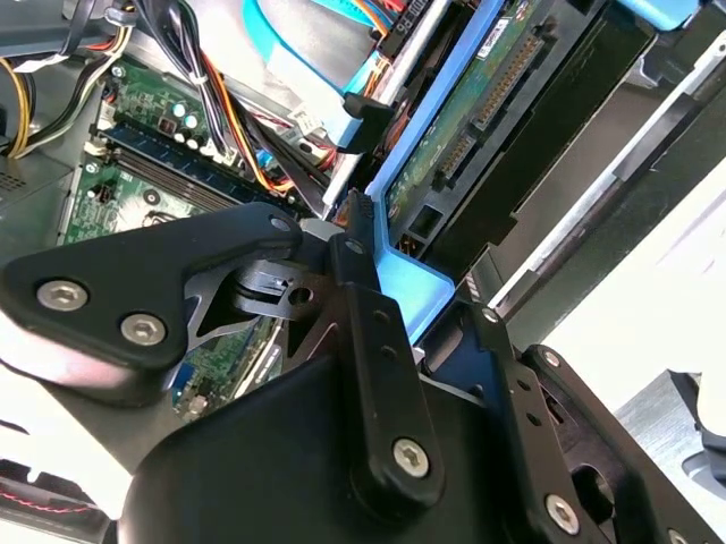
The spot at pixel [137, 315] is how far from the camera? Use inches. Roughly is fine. Around 3 inches
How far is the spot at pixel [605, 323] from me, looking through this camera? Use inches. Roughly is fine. Around 15 inches
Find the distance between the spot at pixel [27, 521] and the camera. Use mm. Around 267 millimetres
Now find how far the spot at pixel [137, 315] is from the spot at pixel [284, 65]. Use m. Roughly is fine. Around 0.08 metres
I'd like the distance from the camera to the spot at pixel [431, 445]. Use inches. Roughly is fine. Around 3 inches
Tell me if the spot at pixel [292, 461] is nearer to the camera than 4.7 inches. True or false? True
